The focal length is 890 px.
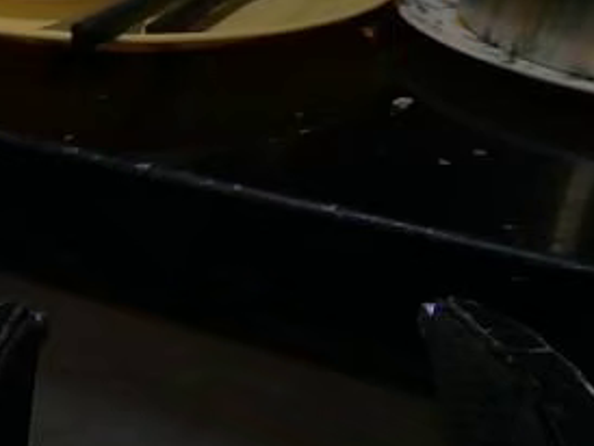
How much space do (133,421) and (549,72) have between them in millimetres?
172

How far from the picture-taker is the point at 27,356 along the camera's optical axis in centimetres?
9.4

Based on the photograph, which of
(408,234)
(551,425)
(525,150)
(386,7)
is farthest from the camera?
(386,7)

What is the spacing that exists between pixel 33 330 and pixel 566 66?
0.772 ft

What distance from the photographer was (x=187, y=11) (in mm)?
309

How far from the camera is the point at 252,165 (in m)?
0.229

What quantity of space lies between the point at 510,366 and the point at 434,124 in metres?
0.180

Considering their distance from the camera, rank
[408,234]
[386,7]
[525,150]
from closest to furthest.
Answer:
[408,234]
[525,150]
[386,7]

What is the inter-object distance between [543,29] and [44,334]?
233 millimetres

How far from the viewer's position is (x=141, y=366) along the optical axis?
27.5 centimetres

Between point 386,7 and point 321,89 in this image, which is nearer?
point 321,89

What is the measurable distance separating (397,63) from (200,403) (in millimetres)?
131

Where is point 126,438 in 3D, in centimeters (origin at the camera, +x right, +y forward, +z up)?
(-5.7, 29.1, -7.2)

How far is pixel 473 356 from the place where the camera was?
9.8 centimetres

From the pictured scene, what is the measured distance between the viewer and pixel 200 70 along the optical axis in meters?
0.284

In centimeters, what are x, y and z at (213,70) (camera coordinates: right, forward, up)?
(-2.7, 28.5, 5.0)

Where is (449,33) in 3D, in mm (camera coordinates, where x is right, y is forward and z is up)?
(50, 306, 64)

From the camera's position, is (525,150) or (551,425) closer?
(551,425)

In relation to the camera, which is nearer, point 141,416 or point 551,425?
point 551,425

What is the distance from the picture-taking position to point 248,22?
31.4cm

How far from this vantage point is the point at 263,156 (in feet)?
0.772

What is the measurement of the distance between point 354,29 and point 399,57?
0.101 ft

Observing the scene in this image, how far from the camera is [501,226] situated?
0.694 ft
